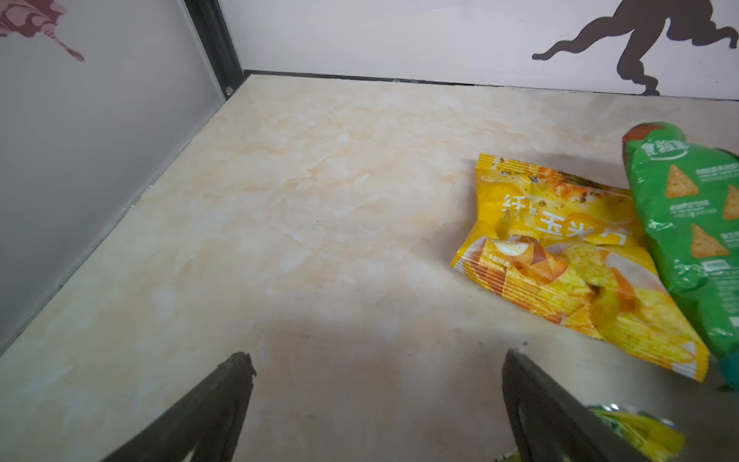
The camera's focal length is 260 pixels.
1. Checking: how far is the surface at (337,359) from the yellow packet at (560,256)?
It comes to 5.7 in.
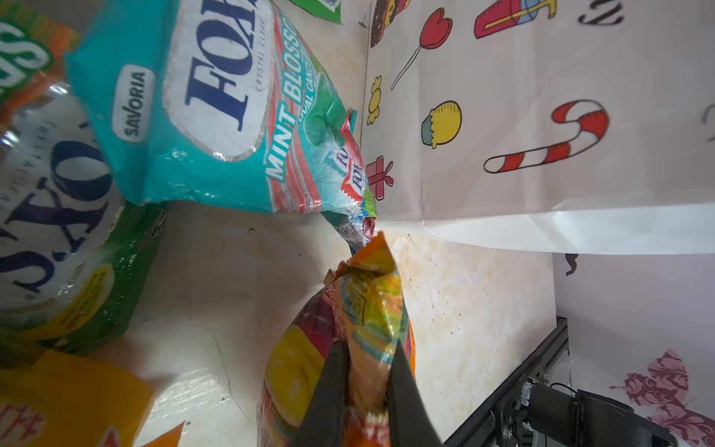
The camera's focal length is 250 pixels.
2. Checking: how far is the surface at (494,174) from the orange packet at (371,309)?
It comes to 3.7 in.
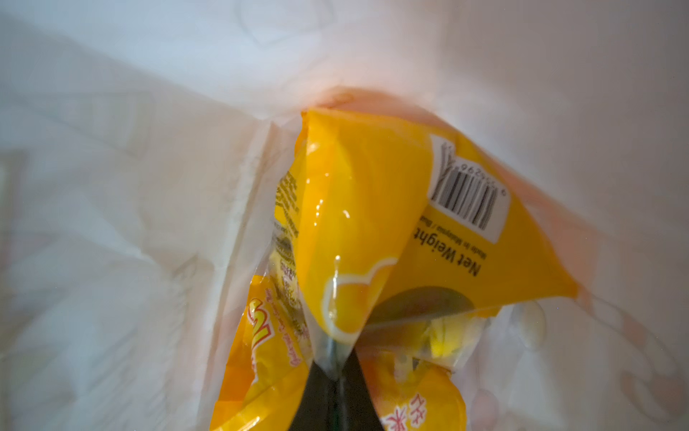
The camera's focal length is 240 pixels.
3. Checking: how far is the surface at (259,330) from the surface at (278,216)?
It comes to 2.0 in.
